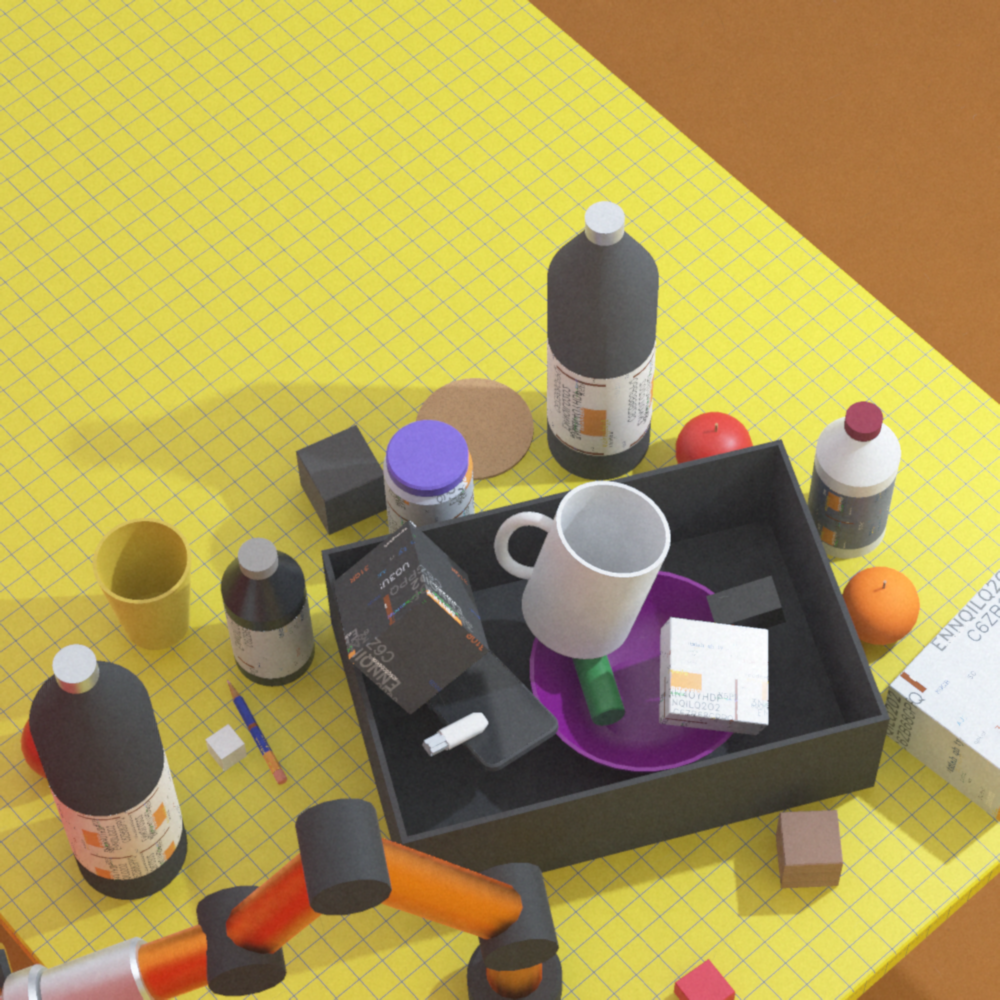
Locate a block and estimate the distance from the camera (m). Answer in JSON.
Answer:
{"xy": [342, 479], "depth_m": 2.309}

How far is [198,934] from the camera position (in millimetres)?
1960

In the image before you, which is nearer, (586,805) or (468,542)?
(586,805)

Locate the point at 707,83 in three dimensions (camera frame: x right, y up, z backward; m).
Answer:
(0.252, 0.506, -3.403)

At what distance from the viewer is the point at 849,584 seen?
226.4 cm

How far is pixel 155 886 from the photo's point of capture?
2.172m

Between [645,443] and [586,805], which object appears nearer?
[586,805]

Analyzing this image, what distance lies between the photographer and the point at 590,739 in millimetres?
2227

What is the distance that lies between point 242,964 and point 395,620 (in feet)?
0.957

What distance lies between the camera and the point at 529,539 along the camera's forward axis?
226.5 cm

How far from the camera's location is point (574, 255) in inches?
84.96

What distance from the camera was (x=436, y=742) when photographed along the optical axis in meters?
2.144

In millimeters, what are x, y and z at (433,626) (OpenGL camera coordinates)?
(-49, -94, -2086)

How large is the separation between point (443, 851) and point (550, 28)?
884 mm

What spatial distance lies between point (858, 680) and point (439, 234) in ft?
1.987

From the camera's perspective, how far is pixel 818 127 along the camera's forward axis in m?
3.365

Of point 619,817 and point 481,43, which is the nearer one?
point 619,817

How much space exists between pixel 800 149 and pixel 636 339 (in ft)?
3.961
